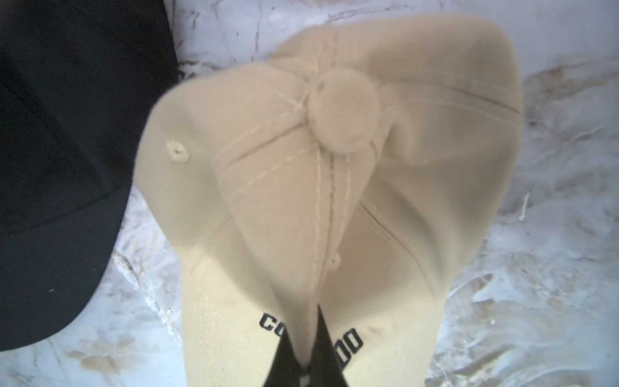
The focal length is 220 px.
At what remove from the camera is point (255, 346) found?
0.11m

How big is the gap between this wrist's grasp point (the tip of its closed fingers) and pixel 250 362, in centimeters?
5.2

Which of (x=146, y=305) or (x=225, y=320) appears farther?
(x=146, y=305)

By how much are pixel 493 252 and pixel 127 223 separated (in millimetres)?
262

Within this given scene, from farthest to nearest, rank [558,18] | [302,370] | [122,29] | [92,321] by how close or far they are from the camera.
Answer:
[92,321], [558,18], [122,29], [302,370]

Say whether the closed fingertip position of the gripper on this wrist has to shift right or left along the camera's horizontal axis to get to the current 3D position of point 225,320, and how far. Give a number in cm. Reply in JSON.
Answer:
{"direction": "left", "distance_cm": 4.2}

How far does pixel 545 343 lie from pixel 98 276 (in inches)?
12.76

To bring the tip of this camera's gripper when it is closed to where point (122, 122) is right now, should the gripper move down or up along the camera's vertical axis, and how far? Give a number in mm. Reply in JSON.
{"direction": "up", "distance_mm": 88}

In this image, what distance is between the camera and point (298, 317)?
0.246 ft

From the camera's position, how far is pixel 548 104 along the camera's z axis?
0.14m

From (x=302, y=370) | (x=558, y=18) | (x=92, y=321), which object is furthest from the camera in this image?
(x=92, y=321)

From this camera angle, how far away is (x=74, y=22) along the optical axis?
0.10m

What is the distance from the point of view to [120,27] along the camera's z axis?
0.11m

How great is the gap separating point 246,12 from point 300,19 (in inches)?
1.47

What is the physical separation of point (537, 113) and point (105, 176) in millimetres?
284

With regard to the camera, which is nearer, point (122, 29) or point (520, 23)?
point (122, 29)

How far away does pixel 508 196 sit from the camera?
14.4cm

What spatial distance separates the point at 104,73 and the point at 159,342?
0.17m

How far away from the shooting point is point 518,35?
0.454ft

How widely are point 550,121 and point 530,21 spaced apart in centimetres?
6.1

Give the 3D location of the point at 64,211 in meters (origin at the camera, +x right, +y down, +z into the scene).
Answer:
(-0.162, 0.012, 0.145)

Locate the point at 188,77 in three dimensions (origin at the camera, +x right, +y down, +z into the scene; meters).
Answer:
(-0.082, -0.075, 0.151)

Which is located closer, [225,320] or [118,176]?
[225,320]

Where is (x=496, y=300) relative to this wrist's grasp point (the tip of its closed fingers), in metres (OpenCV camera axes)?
(0.132, 0.019, 0.054)

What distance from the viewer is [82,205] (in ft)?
0.48

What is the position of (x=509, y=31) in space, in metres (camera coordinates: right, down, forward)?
(0.132, -0.096, 0.138)

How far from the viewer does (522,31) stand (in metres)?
0.14
